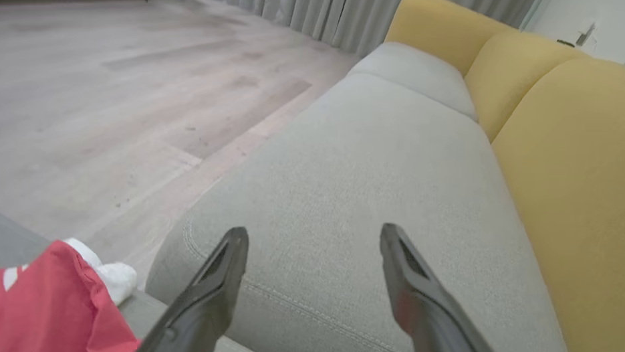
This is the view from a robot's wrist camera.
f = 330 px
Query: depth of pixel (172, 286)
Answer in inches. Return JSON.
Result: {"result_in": 14.8}
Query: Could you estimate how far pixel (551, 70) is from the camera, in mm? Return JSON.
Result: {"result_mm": 1091}
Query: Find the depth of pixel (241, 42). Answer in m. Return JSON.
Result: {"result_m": 2.368}
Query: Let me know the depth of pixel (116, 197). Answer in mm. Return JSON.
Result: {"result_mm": 842}
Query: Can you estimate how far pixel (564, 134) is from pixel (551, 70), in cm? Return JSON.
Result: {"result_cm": 43.1}
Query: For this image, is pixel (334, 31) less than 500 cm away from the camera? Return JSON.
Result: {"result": true}
